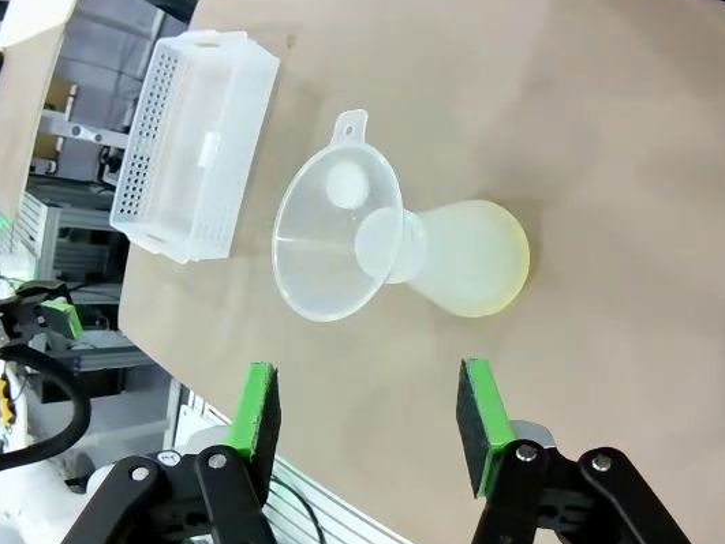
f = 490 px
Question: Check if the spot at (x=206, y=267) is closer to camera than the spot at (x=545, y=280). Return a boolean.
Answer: False

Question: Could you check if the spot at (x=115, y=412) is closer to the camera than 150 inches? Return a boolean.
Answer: True

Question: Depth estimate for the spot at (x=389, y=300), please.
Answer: 19.2 inches.

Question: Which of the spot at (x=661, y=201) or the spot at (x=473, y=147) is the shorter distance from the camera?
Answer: The spot at (x=661, y=201).

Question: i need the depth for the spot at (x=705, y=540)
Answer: 12.0 inches.

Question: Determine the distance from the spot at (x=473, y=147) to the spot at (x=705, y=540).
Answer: 16.5 inches.

